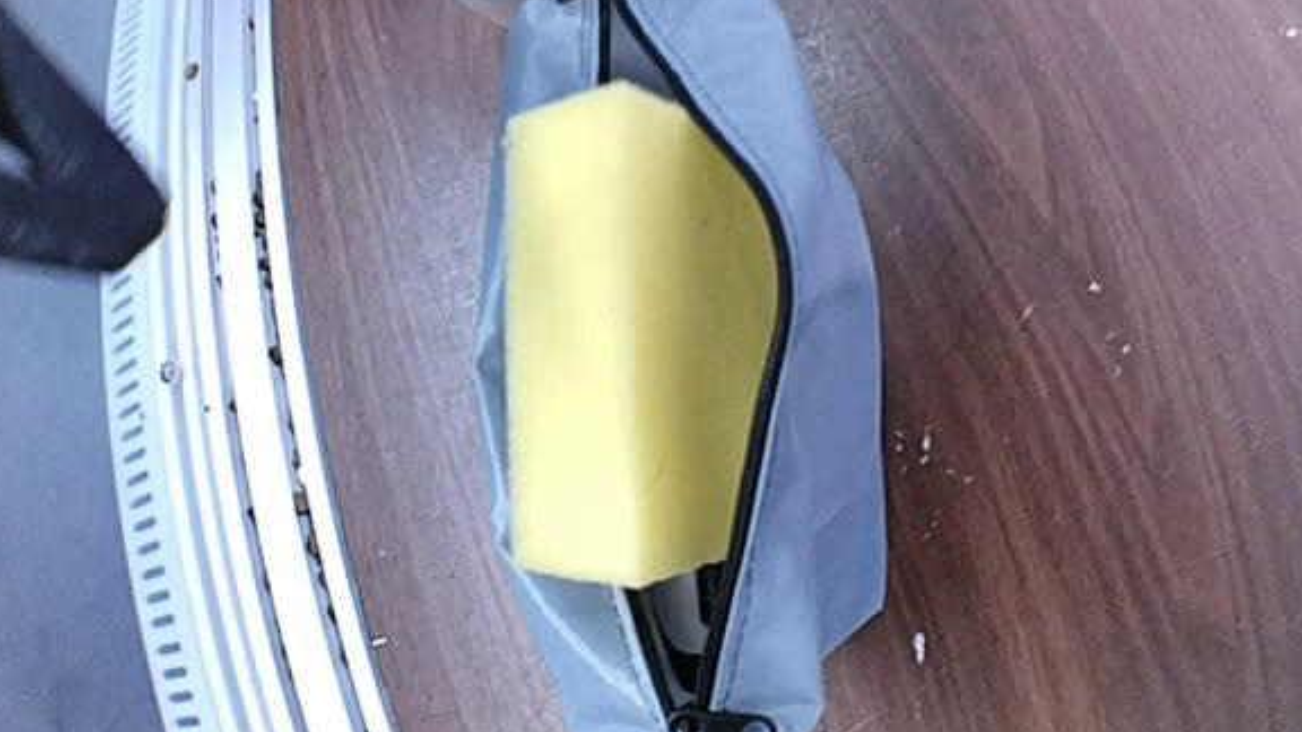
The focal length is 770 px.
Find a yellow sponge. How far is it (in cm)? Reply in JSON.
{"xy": [643, 256], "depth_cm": 12.7}
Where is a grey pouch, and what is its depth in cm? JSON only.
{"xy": [697, 728], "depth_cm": 13.1}
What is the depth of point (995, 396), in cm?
21.8
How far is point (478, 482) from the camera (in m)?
0.256
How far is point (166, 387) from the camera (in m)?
0.300
